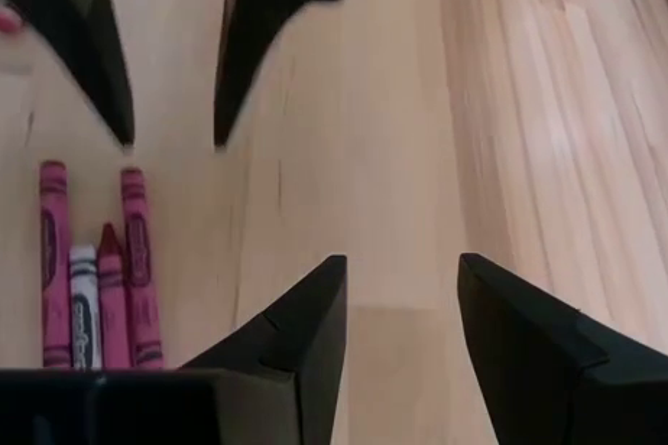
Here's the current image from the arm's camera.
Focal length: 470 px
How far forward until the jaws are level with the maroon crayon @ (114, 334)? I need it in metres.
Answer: 0.035
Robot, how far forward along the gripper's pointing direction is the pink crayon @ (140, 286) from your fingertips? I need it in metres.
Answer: 0.049
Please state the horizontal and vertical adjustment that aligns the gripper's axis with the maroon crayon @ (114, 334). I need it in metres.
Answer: left: 0.096 and down: 0.046
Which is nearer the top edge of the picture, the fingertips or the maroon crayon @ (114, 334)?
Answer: the fingertips
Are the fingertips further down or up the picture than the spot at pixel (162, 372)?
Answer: up
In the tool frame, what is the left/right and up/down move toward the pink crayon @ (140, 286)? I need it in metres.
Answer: left: 0.091 and down: 0.036
